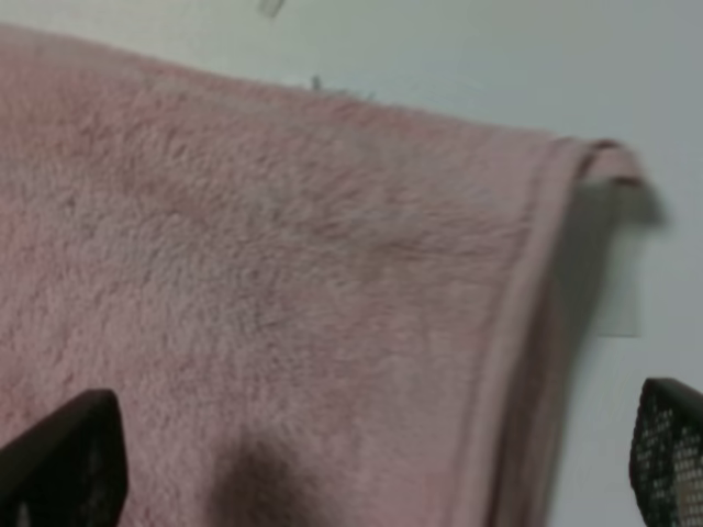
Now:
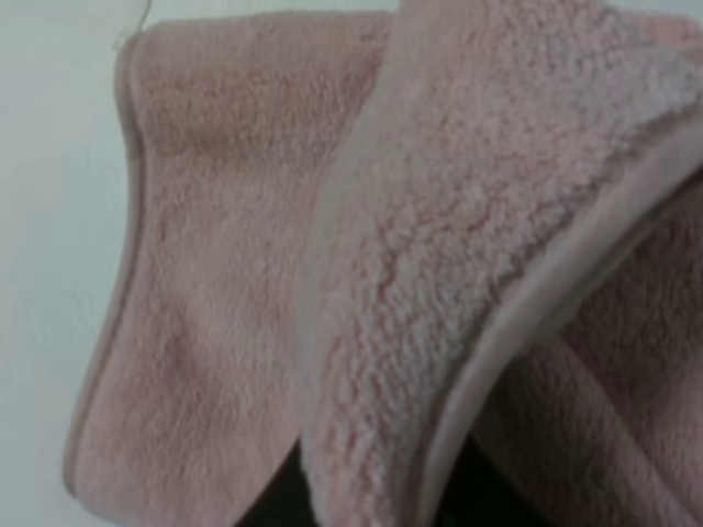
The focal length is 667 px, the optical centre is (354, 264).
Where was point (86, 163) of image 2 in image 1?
out of view
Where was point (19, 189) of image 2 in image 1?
out of view
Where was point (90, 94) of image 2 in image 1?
out of view
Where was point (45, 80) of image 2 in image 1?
out of view
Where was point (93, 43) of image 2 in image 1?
out of view
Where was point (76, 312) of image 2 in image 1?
out of view
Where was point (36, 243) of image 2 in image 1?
out of view
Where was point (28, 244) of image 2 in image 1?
out of view
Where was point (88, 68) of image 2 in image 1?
out of view
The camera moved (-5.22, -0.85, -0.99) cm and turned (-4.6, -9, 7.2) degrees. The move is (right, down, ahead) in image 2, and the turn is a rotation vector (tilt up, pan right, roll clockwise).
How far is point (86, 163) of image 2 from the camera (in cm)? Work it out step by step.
Same point in image 1: out of view, so can't triangulate
Depth ≈ 23.0 cm
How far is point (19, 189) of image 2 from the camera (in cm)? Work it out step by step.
Same point in image 1: out of view, so can't triangulate
Depth ≈ 23.6 cm
